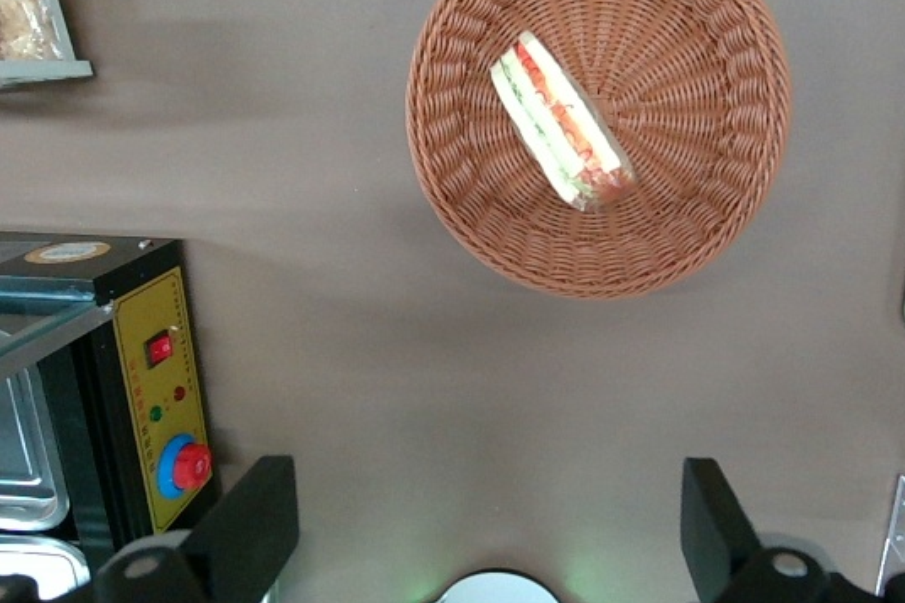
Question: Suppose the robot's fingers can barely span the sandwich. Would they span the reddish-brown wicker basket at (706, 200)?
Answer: no

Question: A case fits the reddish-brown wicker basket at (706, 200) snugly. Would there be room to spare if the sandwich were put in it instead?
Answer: yes

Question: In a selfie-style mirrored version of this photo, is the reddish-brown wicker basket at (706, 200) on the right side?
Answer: no

